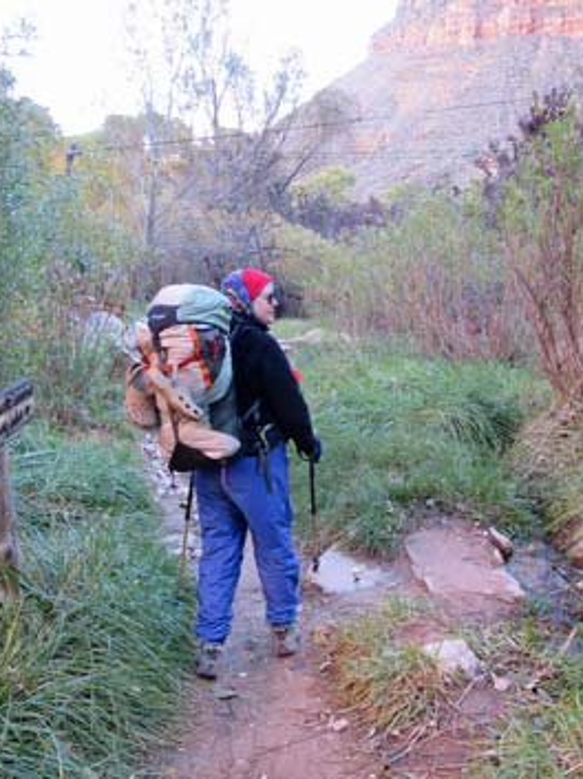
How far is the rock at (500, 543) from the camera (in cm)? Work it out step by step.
Edges: (488, 527), (510, 558)
Actual span ≈ 23.8 cm
Span in pixels = √((510 - 488)² + (558 - 527)²) = 38 px
Focal length ≈ 840 px
Distance = focal length × actual span / span in pixels = 840 × 23.8 / 38 = 526.1 cm
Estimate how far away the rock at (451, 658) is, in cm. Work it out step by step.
Edges: (423, 653), (479, 659)
Actual span ≈ 23.8 cm
Span in pixels = √((479 - 423)² + (659 - 653)²) = 56 px
Distance = focal length × actual span / span in pixels = 840 × 23.8 / 56 = 357.0 cm
